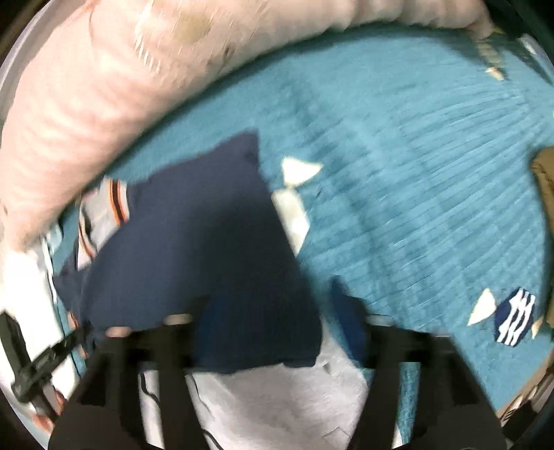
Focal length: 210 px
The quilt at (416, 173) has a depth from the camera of 143 mm.
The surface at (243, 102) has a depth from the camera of 192 mm.
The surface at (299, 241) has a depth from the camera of 158 mm.
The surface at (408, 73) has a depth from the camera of 154 mm.
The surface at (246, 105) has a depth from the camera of 191 mm.
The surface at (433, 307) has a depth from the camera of 124 mm.
